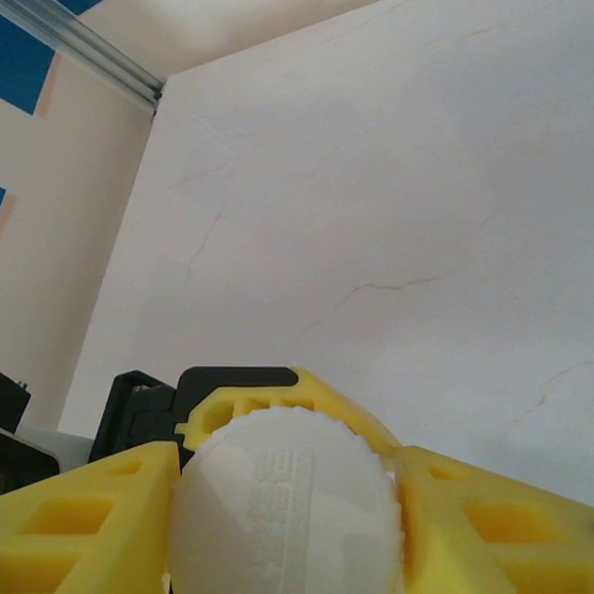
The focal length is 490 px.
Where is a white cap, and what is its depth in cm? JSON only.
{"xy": [287, 507], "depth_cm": 8.0}
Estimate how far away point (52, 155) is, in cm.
66.9
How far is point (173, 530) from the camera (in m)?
0.08
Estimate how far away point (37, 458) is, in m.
0.12
